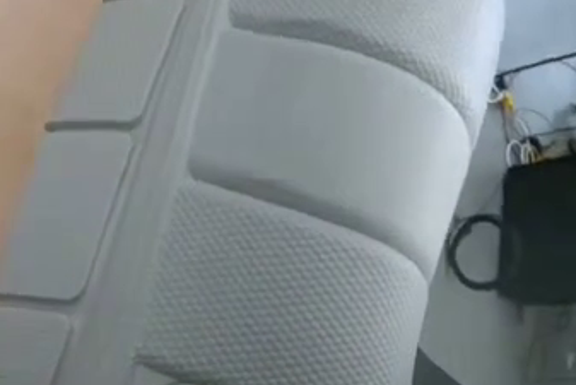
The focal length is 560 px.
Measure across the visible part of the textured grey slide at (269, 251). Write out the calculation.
Physical size ≈ 6.1 cm
Opposite edges: (28, 191), (426, 291)
Size in the image = √((426 - 28)² + (291 - 191)²) = 410 px
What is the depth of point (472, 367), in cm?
227.6
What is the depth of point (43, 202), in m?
0.08
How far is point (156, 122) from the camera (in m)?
0.08
